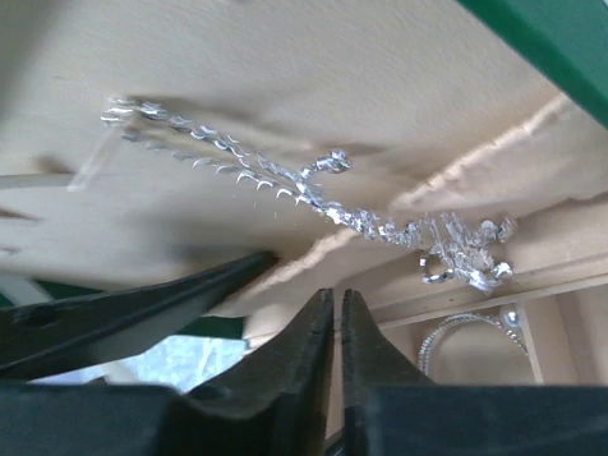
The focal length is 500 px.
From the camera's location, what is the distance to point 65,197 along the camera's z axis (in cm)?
14.2

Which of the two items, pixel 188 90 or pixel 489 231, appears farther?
pixel 489 231

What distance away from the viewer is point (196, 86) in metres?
0.094

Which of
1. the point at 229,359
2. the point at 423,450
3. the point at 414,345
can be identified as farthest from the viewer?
the point at 229,359

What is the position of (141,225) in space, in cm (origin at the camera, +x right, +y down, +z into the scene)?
(-5.1, -0.1, 16.4)

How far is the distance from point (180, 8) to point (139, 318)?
12.0 cm

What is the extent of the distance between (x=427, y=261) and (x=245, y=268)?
0.066 meters

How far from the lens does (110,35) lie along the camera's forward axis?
0.081m

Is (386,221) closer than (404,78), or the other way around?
(404,78)

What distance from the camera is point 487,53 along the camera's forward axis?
8.3 centimetres

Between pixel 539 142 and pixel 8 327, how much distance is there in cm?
15.3

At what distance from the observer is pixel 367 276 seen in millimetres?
199

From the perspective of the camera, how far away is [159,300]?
0.573 ft

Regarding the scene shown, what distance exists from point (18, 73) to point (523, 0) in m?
0.080

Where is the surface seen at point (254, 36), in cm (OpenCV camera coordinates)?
(-0.8, -3.0, 8.1)

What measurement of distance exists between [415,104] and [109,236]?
0.387ft

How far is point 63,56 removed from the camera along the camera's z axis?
8.6cm

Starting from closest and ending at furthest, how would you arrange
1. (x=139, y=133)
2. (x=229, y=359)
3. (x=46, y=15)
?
(x=46, y=15) < (x=139, y=133) < (x=229, y=359)

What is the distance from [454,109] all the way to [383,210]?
4.9 centimetres

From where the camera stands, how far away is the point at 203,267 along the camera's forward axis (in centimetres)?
21.2

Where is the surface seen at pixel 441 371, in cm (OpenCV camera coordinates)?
(6.8, 7.1, 24.1)

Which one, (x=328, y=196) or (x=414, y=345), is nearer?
(x=328, y=196)

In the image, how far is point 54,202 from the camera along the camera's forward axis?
146 mm
